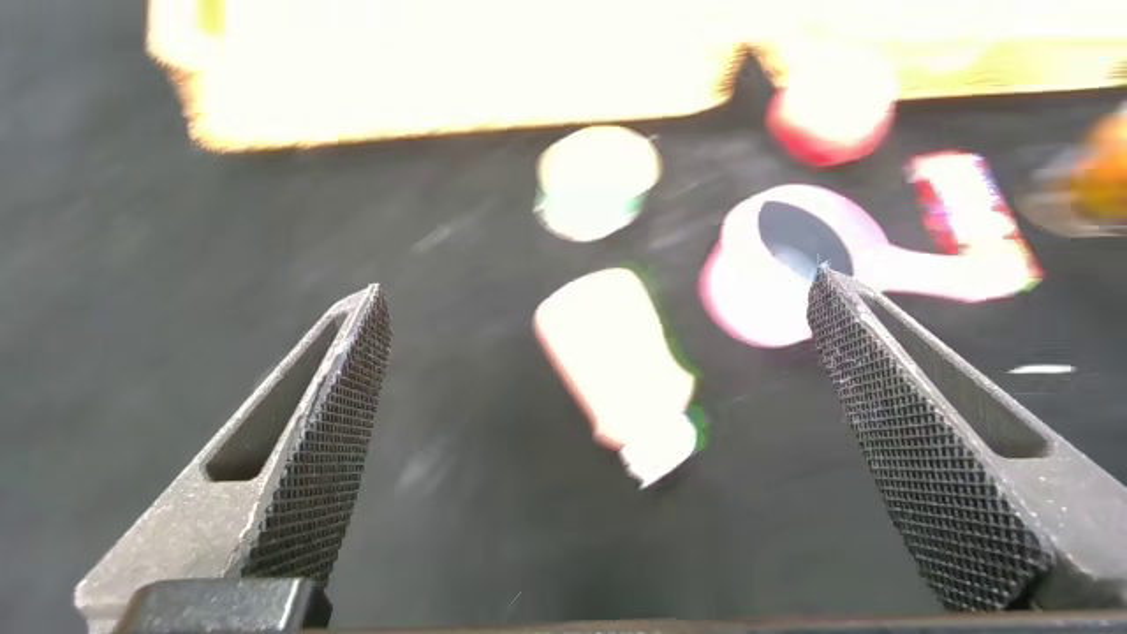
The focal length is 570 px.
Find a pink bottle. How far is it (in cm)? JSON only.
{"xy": [613, 367], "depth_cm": 30.5}
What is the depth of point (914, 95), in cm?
51.9
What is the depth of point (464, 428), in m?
0.301
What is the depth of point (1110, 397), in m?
0.371
